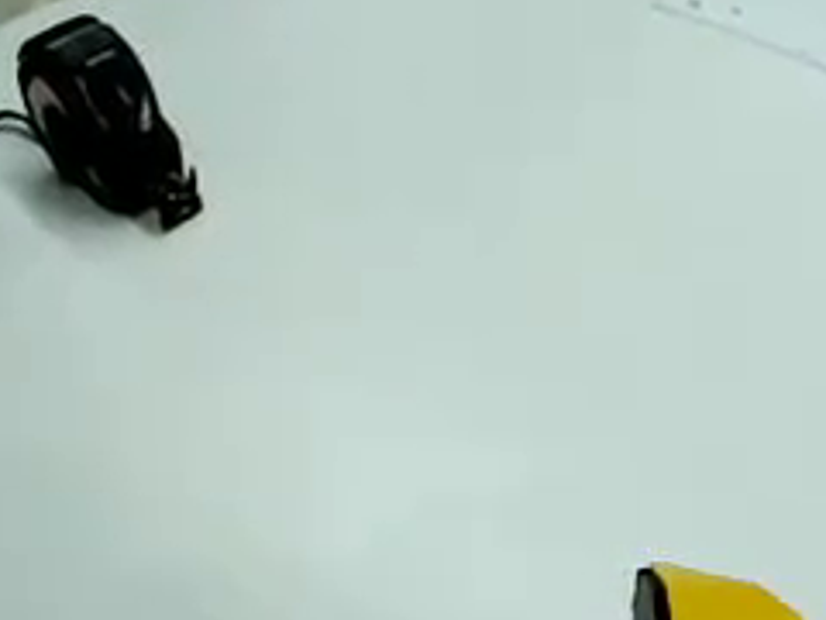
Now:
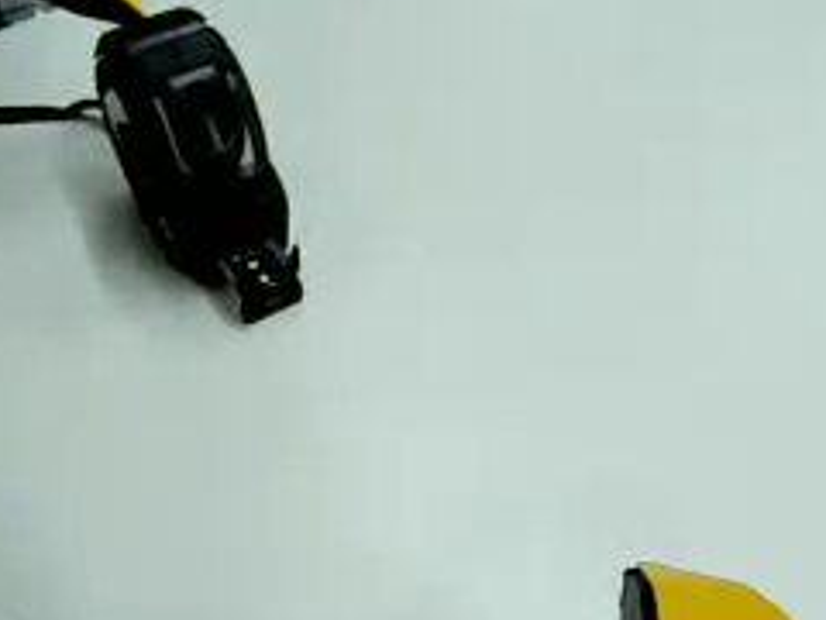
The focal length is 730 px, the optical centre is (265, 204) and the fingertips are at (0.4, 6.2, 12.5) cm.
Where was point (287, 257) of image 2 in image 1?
[185, 180]
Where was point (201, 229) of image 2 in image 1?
[120, 172]
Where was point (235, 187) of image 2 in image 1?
[139, 139]
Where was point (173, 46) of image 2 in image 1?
[80, 41]
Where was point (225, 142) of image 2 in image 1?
[131, 99]
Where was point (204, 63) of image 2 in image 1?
[107, 48]
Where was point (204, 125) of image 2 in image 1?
[115, 90]
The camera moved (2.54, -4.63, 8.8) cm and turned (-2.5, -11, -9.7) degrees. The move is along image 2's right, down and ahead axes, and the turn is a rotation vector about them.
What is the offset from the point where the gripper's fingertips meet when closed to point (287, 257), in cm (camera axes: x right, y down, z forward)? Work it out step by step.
Match in image 1: (185, 180)
Lens distortion: small
Corrected for the turn = (185, 180) rotated by (2.5, 11, 9.7) degrees = (333, 147)
Shift in y = 147 - 257 = -110 px
Pixels from centre = 147 - 204 = -57 px
Depth = (focal length · move down - pixels from centre · move ahead) / shift = (730 · (-4.63) - (-57) · 8.8) / (-110) = (-3379.9 - (-501.6)) / (-110) = -2878.3 / (-110) = 26.2 cm
Right of the camera = (x - centre x) · depth / focal length = (287 - 265) · 26.2 / 730 = 0.8 cm
Down from the camera = (y - centre y) · depth / focal length = (257 - 204) · 26.2 / 730 = 1.9 cm
From the fingertips = (right, down, depth) - fingertips = (0.8, 1.9, 26.2) - (0.4, 6.2, 12.5) = (0.4, -4.3, 13.7) cm
Is that point where the fingertips would close? no
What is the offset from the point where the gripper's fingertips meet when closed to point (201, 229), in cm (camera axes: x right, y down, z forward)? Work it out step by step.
Match in image 1: (120, 172)
Lens distortion: small
Corrected for the turn = (120, 172) rotated by (2.5, 11, 9.7) degrees = (271, 129)
Shift in y = 129 - 229 = -100 px
Pixels from centre = 129 - 204 = -75 px
Depth = (focal length · move down - pixels from centre · move ahead) / shift = (730 · (-4.63) - (-75) · 8.8) / (-100) = (-3379.9 - (-660)) / (-100) = -2719.9 / (-100) = 27.2 cm
Right of the camera = (x - centre x) · depth / focal length = (201 - 265) · 27.2 / 730 = -2.4 cm
Down from the camera = (y - centre y) · depth / focal length = (229 - 204) · 27.2 / 730 = 0.9 cm
From the fingertips = (right, down, depth) - fingertips = (-2.4, 0.9, 27.2) - (0.4, 6.2, 12.5) = (-2.8, -5.3, 14.7) cm
Is that point where the fingertips would close? no
